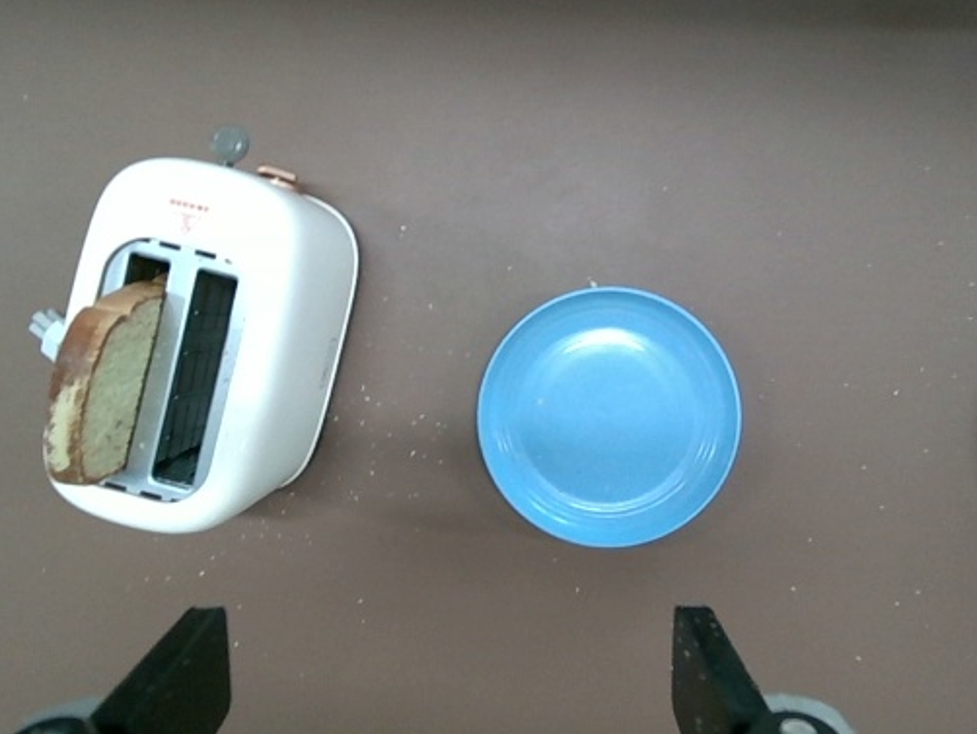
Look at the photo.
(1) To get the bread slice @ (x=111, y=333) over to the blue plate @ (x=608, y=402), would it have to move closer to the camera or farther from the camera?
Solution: farther
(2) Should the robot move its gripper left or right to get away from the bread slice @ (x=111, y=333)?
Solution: right
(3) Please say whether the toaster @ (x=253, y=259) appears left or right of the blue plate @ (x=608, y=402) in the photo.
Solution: left
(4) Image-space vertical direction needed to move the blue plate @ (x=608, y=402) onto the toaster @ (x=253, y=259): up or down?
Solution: up
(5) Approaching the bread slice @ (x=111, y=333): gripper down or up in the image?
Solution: up
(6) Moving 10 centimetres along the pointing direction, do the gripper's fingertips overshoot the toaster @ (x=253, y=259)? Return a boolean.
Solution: false
